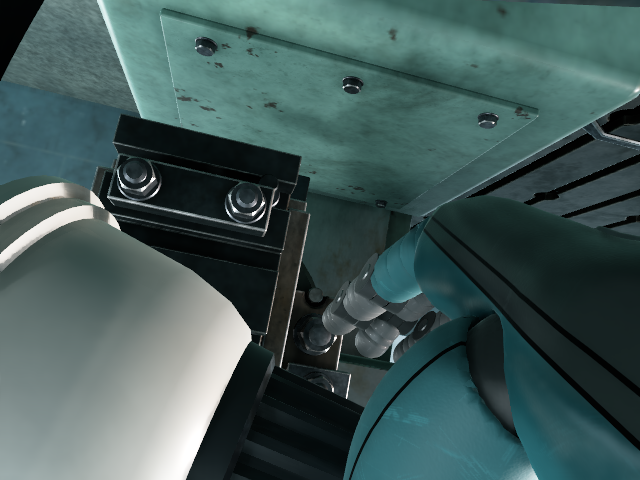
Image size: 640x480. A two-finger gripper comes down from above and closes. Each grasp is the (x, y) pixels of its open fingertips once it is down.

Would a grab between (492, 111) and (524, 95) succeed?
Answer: No

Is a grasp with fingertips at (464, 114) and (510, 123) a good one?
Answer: Yes

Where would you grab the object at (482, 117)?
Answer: [[469, 117], [506, 119]]

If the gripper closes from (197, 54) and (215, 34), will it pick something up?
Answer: Yes

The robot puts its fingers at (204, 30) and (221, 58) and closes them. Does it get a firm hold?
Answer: Yes

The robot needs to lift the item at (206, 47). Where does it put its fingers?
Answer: [[186, 37], [226, 50]]

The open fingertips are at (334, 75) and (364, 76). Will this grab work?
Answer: No

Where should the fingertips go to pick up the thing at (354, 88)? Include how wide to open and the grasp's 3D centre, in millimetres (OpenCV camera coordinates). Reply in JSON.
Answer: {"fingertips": [[333, 79], [370, 85]], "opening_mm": 43, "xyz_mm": [37, -182, 614]}

